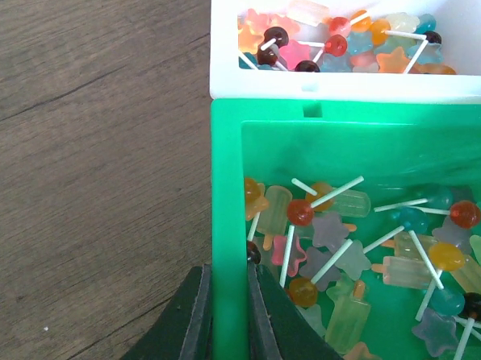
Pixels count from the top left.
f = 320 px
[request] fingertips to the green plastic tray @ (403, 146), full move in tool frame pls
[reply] Right 7.1 centimeters, up 2.6 centimeters and forward 4.9 centimeters
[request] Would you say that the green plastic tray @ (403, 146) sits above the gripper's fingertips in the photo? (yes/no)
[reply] Yes
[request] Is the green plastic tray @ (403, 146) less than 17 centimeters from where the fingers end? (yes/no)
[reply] Yes
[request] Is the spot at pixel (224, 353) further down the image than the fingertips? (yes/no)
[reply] Yes
